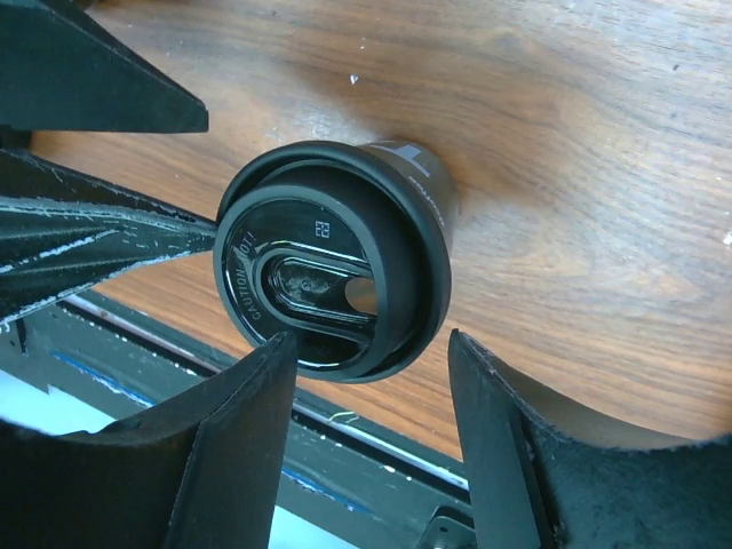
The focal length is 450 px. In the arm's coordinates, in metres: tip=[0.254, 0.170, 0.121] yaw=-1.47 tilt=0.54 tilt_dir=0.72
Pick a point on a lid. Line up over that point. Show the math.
Lid: at (326, 275)
Where the gripper would land: (370, 335)
Offset right in the image: about -0.014 m
Offset up in the image: about 0.021 m
Image right, in the arm's axes = (cos(yaw), sin(yaw)) = (cos(-1.47), sin(-1.47)) = (0.101, -0.995)
Image up, in the arm's axes = (-sin(yaw), cos(yaw)) = (0.995, 0.101)
Move = offset right * image right + offset up * image up = -0.014 * (0.101, -0.995) + 0.021 * (0.995, 0.101) = (0.019, 0.016) m
Goal = tip + move = (0.254, 0.170) + (0.019, 0.016) = (0.273, 0.186) m
Length of the move = sqrt(0.019^2 + 0.016^2) = 0.025 m
Already lined up (within 0.02 m)? 0.025 >= 0.02, so no
